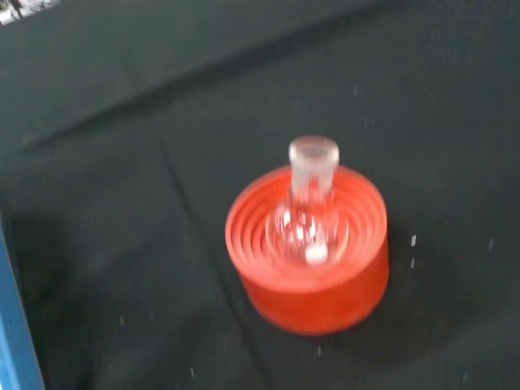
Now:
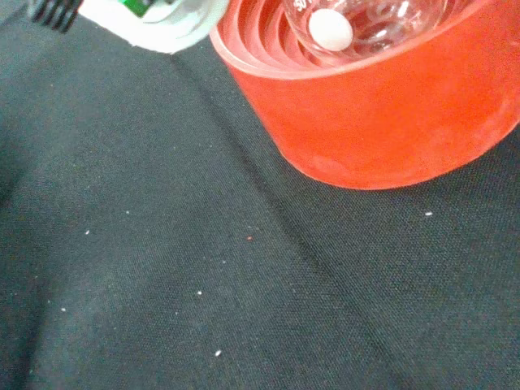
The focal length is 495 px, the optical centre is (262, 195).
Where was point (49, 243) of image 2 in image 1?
[98, 323]
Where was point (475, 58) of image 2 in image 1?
[346, 292]
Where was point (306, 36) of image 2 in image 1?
[274, 249]
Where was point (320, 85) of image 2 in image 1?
[277, 291]
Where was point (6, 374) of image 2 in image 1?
out of view
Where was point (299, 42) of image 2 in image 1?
[270, 245]
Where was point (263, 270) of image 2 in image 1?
[231, 367]
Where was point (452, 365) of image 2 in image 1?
out of view
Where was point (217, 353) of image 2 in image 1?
out of view
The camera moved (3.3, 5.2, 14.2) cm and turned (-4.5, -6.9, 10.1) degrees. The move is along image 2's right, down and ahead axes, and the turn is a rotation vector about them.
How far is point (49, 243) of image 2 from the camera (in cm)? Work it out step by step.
In image 1: (98, 323)
Lens distortion: small
With the camera's turn undone = (98, 323) rotated by (4.5, 6.9, -10.1) degrees = (184, 300)
Shift in x = 184 - 49 = 135 px
Pixels from centre = 184 - 262 = -78 px
Depth = (focal length · move right - pixels from centre · move ahead) / shift = (495 · 3.3 - (-78) · 14.2) / 135 = (1633.5 - (-1107.6)) / 135 = 2741.1 / 135 = 20.3 cm
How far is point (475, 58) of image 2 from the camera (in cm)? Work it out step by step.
In image 1: (346, 292)
Lens distortion: small
With the camera's turn undone = (346, 292) rotated by (4.5, 6.9, -10.1) degrees = (420, 233)
Shift in y = 233 - 58 = 175 px
Pixels from centre = 233 - 195 = 38 px
Depth = (focal length · move down - pixels from centre · move ahead) / shift = (495 · 5.2 - 38 · 14.2) / 175 = (2574 - 539.6) / 175 = 2034.4 / 175 = 11.6 cm
